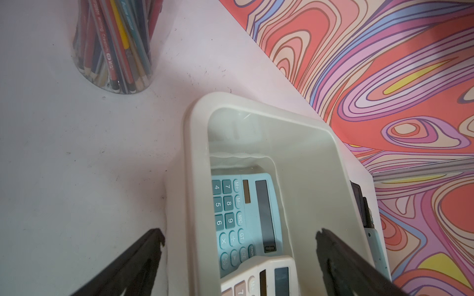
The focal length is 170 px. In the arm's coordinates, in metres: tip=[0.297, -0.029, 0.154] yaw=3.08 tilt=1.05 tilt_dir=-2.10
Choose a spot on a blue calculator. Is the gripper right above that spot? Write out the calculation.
Blue calculator: pixel (246, 206)
Going straight down, the gripper lands at: (165, 231)
Offset right in the image ~ 0.089 m
Offset up in the image ~ 0.029 m
Image right, in the arm's axes = (cos(yaw), sin(yaw)) = (cos(3.08), sin(3.08)) = (-0.998, 0.062)
Image up, in the arm's axes = (-sin(yaw), cos(yaw)) = (-0.062, -0.998)
Move = offset right * image right + offset up * image up = 0.089 * (-0.998, 0.062) + 0.029 * (-0.062, -0.998) = (-0.091, -0.023) m
New position = tip + move = (0.297, -0.029) + (-0.091, -0.023) = (0.206, -0.052) m
Distance to move = sqrt((-0.091)**2 + (-0.023)**2) = 0.094 m
Lined up (within 0.02 m)? 0.094 >= 0.02, so no
